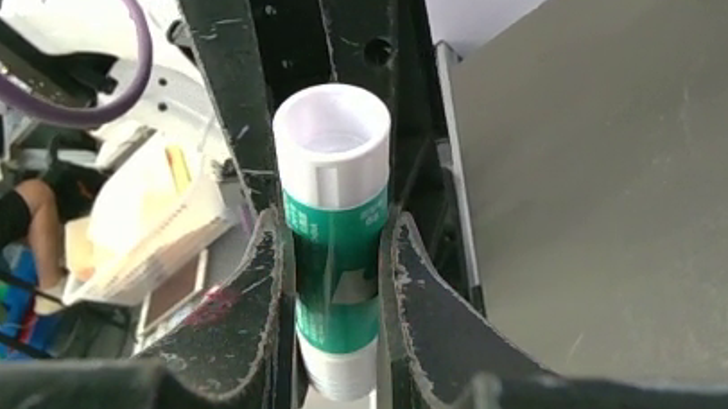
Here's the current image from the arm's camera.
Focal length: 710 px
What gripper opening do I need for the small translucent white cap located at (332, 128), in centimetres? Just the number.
1.8
